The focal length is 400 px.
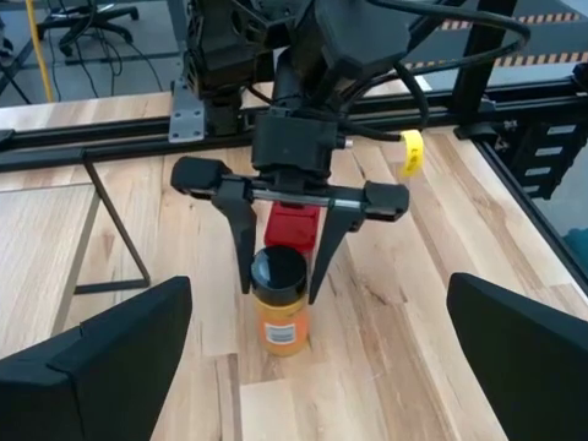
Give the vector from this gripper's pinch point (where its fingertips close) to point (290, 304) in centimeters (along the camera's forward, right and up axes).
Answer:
(19.9, -1.1, -4.5)

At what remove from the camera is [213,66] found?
1.590 feet

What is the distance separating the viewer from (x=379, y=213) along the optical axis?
324mm

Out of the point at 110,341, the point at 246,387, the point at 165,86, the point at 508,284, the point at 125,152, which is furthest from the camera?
the point at 165,86

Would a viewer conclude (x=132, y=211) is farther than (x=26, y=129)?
No

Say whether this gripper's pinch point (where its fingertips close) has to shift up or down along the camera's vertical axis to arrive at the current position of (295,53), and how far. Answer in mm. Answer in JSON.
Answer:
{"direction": "up", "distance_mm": 143}

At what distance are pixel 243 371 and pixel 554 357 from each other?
0.33m

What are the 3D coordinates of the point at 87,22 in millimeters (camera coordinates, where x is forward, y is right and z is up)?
(2441, -1285, 1231)

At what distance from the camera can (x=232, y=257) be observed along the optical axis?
0.45m

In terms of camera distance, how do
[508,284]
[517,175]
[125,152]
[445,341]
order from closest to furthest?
1. [445,341]
2. [508,284]
3. [125,152]
4. [517,175]

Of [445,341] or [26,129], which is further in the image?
[26,129]

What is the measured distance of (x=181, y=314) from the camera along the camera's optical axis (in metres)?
0.10

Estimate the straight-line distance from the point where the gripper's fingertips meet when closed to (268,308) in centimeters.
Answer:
20.9

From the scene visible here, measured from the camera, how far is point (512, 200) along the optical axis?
0.51 metres

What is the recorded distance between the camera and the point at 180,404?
0.34 m

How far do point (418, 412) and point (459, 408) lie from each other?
0.119ft

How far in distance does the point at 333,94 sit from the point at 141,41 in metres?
2.69

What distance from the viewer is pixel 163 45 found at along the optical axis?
2.50 meters

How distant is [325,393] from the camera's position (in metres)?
0.35

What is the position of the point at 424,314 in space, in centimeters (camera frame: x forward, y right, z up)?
(40.0, 13.1, -9.5)

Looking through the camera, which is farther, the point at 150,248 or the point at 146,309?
the point at 150,248

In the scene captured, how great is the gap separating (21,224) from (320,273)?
22.7 cm

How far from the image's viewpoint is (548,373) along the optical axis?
72 millimetres

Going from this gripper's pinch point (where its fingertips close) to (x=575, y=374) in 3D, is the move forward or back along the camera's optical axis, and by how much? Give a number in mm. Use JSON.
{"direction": "back", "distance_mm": 44}

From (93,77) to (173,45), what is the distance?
1.749 ft

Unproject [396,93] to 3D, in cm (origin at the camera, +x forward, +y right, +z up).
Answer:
(65.4, 16.8, 20.8)

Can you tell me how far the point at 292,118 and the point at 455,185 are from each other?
33.3 centimetres
